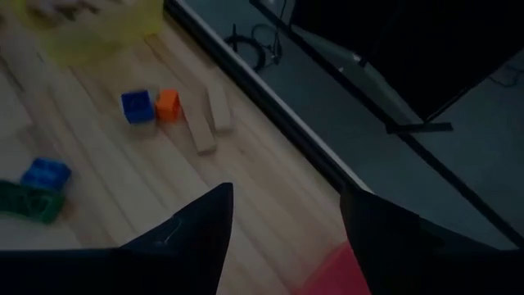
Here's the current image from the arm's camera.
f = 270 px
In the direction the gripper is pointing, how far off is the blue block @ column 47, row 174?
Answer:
16.5 centimeters
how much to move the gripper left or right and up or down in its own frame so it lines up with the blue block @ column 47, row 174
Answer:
left 24.9 centimeters / down 7.4 centimeters
